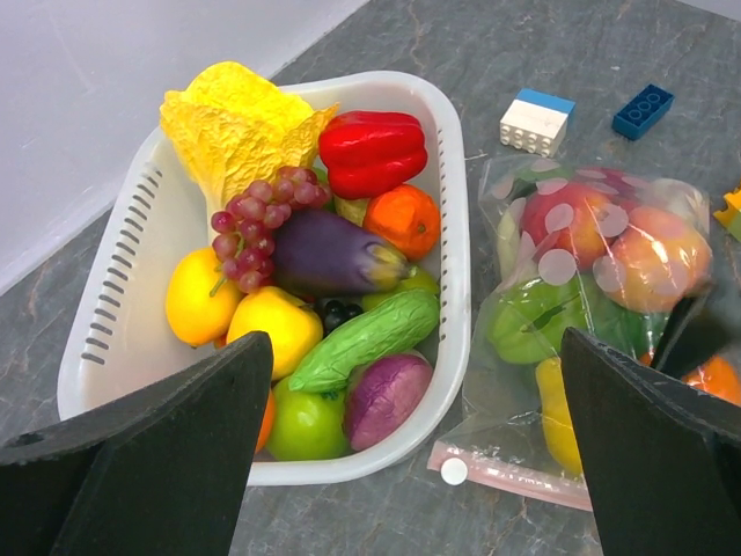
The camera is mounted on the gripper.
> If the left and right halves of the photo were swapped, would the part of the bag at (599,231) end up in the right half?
no
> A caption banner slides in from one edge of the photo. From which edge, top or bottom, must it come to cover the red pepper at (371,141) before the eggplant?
top
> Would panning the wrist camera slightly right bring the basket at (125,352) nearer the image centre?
no
